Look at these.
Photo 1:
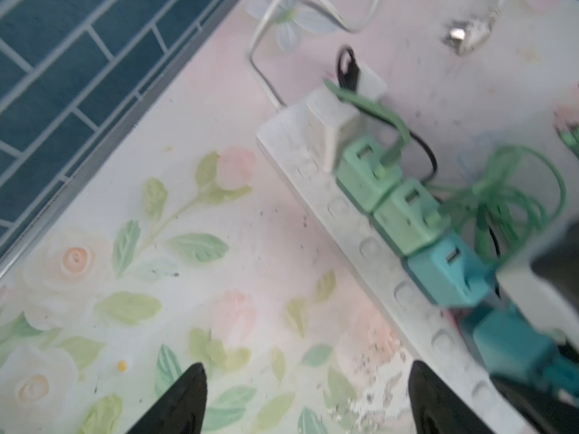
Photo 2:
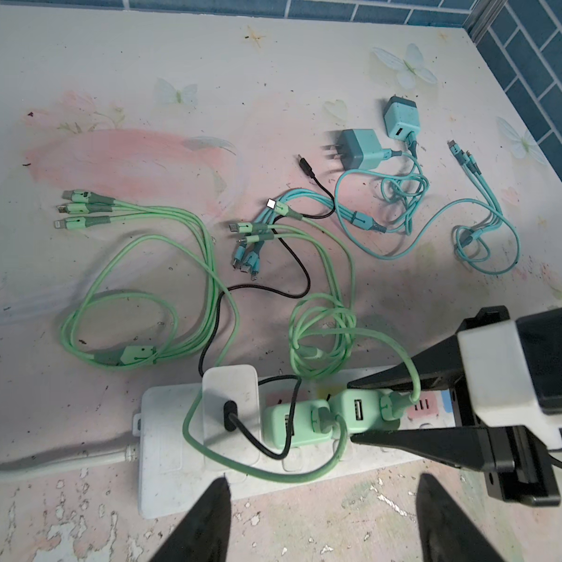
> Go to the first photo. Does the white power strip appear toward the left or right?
right
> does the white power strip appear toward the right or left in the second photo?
left
